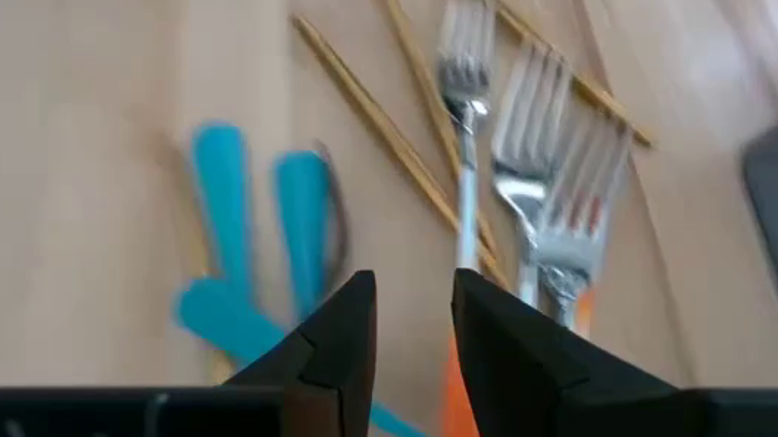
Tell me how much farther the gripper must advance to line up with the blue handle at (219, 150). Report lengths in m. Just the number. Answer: 0.083
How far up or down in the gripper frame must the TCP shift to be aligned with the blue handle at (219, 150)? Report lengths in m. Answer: 0.011 up
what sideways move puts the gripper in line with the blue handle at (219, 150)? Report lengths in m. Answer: 0.070 to the left
